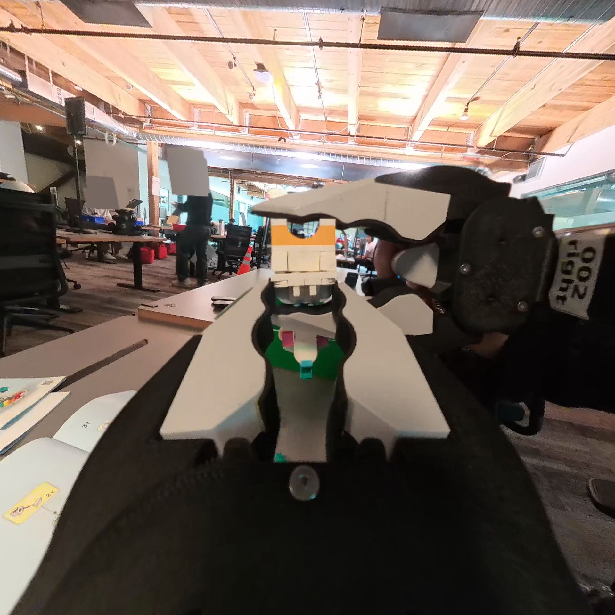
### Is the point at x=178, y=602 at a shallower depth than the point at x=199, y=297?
Yes

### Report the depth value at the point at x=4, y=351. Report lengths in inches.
59.8

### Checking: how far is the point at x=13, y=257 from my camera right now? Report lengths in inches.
60.4

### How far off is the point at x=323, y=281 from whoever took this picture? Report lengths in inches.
5.0

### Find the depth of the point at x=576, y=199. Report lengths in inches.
170.1

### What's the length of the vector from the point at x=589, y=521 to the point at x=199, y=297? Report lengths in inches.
71.4

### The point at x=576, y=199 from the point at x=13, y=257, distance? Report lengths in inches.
276.1

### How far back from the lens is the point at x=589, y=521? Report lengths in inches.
41.8

